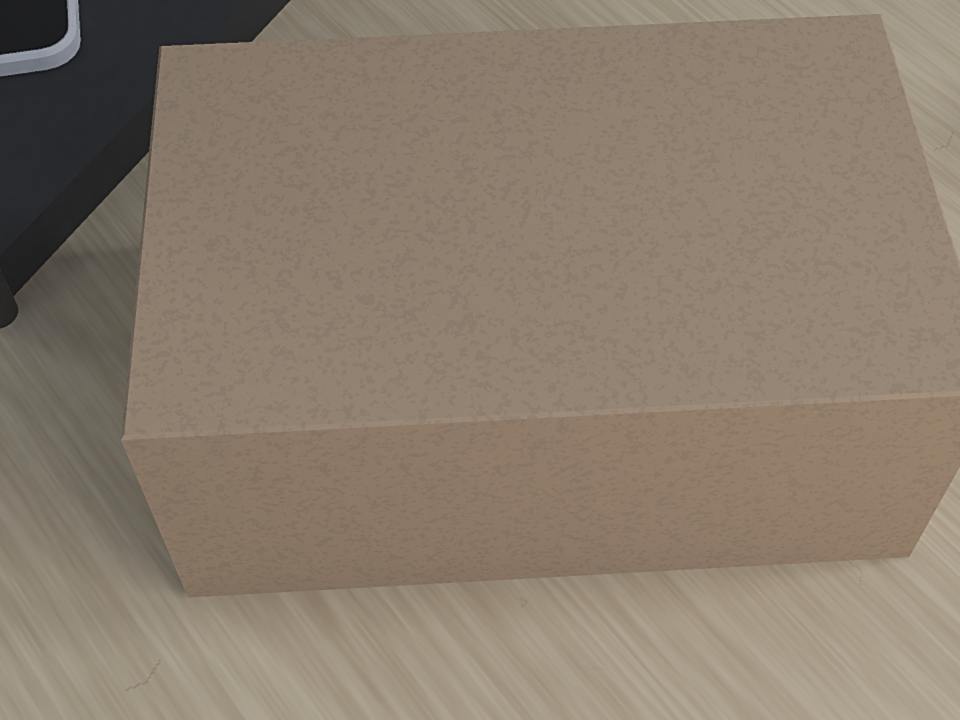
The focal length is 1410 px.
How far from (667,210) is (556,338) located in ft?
0.144

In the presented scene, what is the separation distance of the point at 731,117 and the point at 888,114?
1.48 inches

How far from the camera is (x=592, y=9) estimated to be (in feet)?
1.543

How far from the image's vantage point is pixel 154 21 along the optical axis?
0.444 m

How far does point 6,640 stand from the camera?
346mm

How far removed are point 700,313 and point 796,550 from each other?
8.0 centimetres

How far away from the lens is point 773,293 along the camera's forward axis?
306mm

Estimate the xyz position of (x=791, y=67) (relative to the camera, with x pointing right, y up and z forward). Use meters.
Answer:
(0.076, 0.072, 0.345)

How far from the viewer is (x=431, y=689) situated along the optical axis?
0.339m

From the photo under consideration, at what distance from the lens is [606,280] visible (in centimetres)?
30.9

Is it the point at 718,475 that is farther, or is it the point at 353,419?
the point at 718,475

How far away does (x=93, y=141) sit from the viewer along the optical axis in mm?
415

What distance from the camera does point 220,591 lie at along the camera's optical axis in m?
0.350

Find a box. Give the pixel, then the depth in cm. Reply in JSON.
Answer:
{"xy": [540, 306], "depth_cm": 30.5}

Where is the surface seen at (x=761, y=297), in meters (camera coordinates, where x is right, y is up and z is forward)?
(0.061, 0.014, 0.306)

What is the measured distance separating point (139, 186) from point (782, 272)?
0.689ft

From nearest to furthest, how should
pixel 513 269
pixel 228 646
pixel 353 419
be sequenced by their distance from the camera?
pixel 353 419, pixel 513 269, pixel 228 646

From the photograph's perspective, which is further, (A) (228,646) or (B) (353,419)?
(A) (228,646)
